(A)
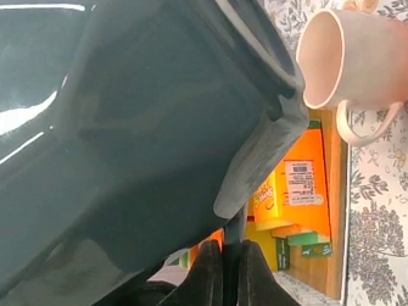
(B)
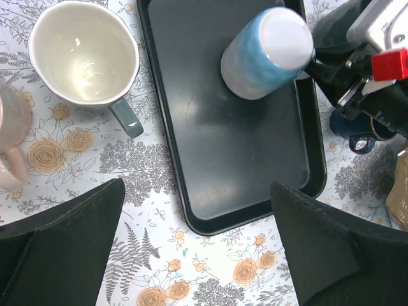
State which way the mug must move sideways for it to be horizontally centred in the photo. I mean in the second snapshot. right
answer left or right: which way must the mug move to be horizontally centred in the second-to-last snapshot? left
